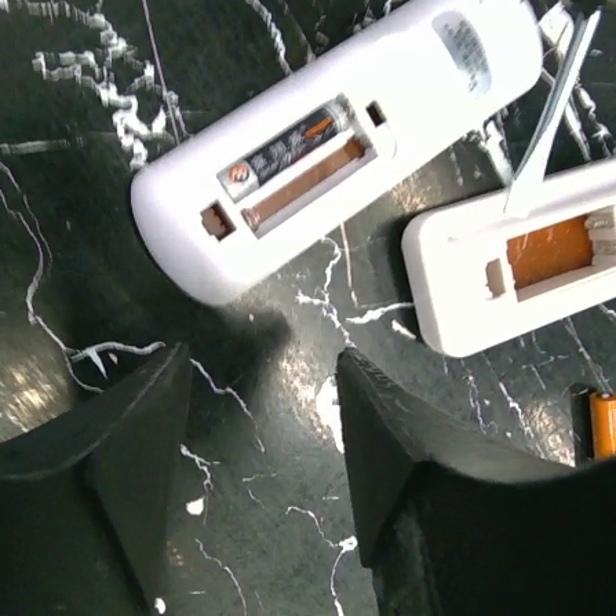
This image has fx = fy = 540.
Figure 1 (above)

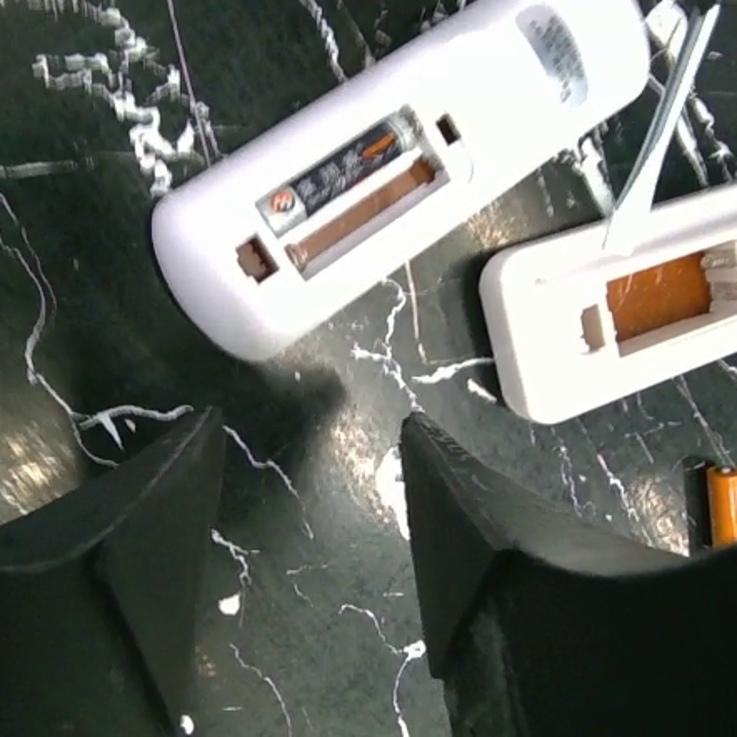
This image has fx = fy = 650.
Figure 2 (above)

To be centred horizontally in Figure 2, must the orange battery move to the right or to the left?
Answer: Left
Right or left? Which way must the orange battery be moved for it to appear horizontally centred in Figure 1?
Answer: Left
